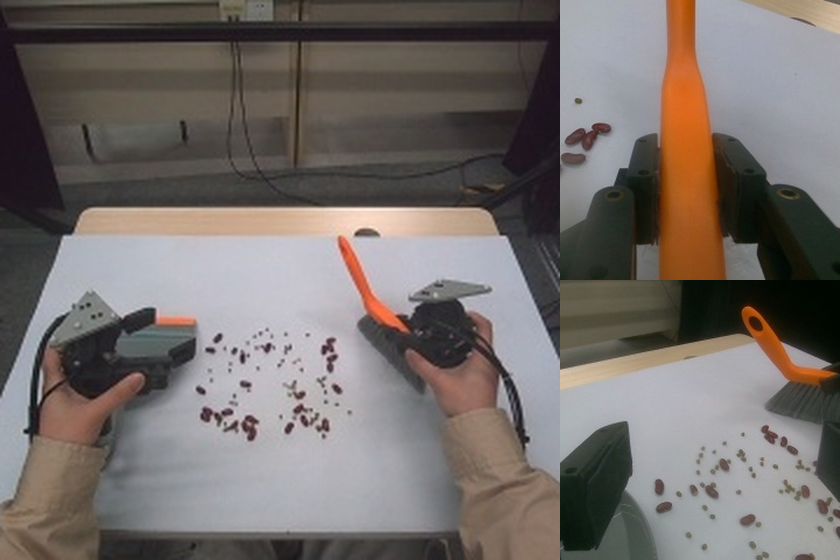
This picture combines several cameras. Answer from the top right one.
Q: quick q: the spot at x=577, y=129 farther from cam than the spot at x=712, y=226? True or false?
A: True.
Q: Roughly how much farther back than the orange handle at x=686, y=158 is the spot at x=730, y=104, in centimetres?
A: 12.6 centimeters.
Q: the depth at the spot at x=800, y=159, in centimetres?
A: 19.1 centimeters.
